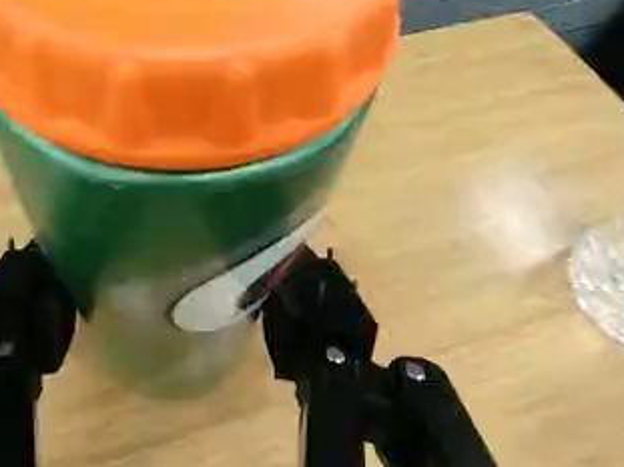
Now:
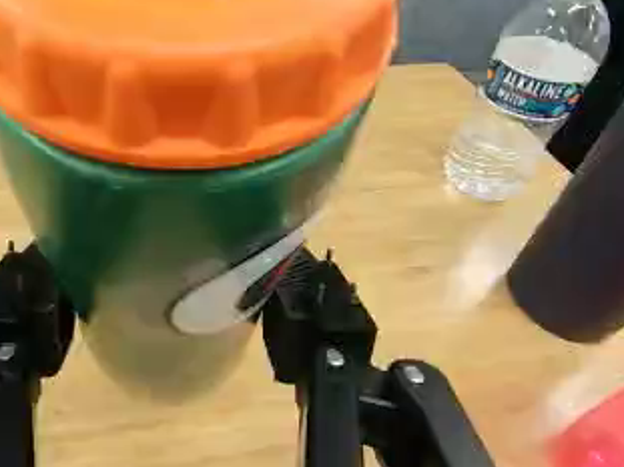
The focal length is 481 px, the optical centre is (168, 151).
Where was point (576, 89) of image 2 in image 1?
out of view
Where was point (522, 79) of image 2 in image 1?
out of view
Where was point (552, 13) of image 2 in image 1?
out of view
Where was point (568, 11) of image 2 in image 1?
out of view
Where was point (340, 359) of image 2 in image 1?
on the gripper
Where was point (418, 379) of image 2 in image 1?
on the gripper
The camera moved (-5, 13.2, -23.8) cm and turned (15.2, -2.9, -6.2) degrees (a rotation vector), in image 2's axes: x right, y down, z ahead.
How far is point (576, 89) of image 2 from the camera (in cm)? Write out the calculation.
Same point in image 1: out of view, so can't triangulate
Depth: about 33.8 cm
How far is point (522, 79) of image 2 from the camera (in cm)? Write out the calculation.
Same point in image 1: out of view, so can't triangulate
Depth: about 34.5 cm
